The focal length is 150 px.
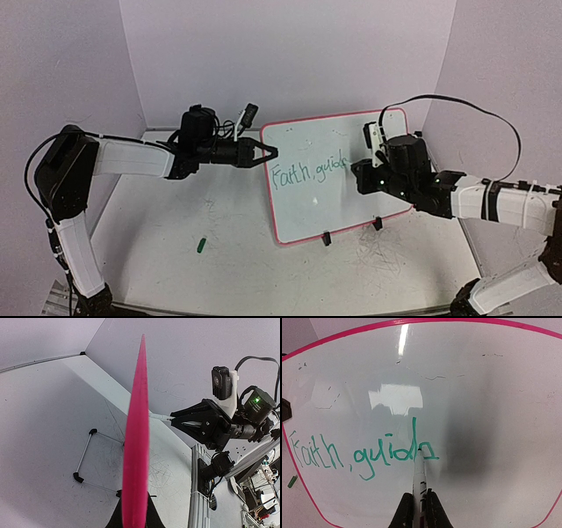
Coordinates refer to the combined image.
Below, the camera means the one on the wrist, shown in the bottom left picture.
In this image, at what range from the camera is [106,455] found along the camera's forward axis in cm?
36.5

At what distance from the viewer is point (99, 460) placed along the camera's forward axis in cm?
34.3

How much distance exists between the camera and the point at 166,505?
36.8 cm

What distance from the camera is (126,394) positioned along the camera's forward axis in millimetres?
639

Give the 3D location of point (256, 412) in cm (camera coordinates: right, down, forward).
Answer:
(23.7, -1.6, 22.7)

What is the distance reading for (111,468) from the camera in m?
0.348

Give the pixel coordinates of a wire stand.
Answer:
[83, 453]

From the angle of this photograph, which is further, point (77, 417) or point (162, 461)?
point (162, 461)

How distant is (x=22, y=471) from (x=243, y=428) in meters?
0.438

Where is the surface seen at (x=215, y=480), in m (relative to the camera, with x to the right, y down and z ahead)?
(0.355, 0.268, 0.568)

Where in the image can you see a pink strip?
(136, 449)

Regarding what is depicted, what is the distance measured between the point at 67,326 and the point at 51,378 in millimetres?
222

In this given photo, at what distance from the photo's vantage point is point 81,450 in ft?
1.072

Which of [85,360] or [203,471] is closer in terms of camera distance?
[203,471]

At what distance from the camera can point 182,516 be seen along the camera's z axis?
375 mm

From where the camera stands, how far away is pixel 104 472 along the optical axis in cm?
32.9

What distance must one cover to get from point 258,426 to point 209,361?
0.388 meters

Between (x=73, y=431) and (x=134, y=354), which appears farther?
(x=134, y=354)

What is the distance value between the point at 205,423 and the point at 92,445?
0.870ft
